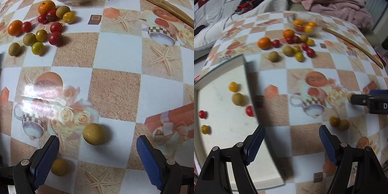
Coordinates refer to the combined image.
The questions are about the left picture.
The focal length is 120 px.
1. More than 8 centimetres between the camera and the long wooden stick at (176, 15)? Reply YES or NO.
YES.
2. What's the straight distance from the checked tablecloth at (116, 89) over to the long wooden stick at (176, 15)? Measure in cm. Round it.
Roughly 19 centimetres.
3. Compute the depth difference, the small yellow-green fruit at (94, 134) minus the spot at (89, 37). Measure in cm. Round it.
Roughly -4 centimetres.
